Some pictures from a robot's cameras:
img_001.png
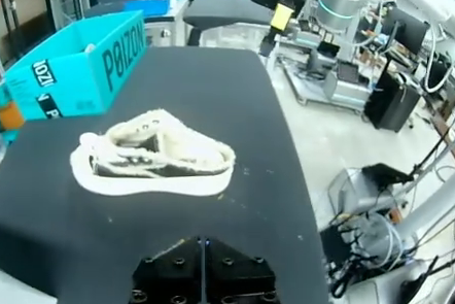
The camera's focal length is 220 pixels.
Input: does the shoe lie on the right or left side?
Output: left
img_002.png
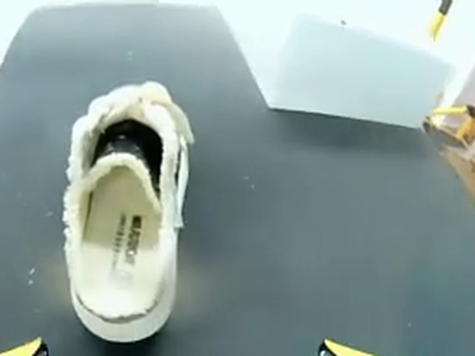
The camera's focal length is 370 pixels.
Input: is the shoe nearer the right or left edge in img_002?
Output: left
